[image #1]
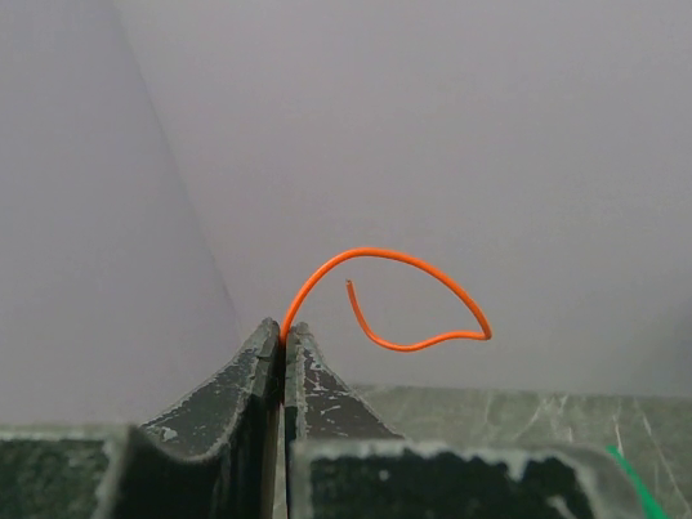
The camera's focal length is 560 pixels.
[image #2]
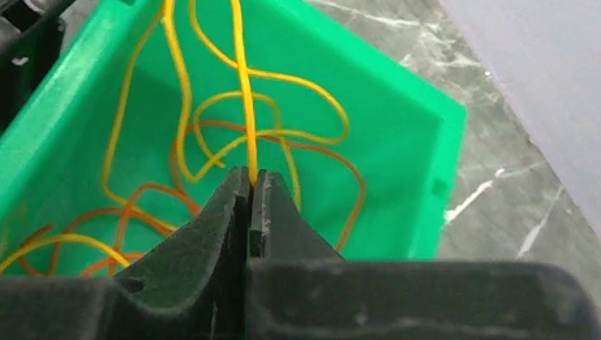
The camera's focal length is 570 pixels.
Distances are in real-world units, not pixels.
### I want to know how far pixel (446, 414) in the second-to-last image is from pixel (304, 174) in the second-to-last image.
approx. 15.9in

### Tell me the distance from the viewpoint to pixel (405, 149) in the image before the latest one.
approx. 25.3in

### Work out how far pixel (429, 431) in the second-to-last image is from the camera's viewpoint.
approx. 31.3in

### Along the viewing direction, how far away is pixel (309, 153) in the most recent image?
approx. 9.2in

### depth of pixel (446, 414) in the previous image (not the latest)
approx. 32.1in

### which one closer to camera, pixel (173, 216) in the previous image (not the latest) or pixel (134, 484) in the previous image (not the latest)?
pixel (134, 484) in the previous image (not the latest)

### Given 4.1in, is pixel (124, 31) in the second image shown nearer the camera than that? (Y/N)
N

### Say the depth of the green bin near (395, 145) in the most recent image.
approx. 8.0in

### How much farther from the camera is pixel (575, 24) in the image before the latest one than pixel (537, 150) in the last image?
7.9in

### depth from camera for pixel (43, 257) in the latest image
approx. 7.5in

